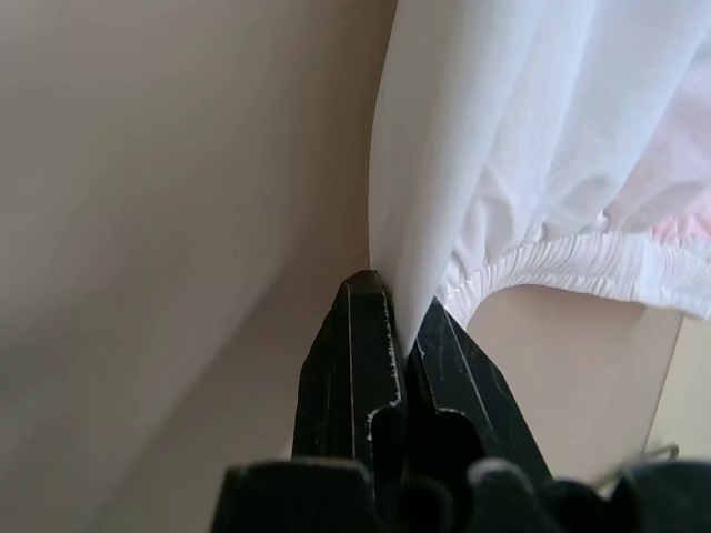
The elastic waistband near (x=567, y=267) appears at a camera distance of 134mm.
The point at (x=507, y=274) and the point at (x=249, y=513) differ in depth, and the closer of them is the point at (x=249, y=513).
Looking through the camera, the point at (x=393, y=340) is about 68mm away.
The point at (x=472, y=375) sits 63mm from the camera.
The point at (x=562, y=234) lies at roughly 121mm from the camera.
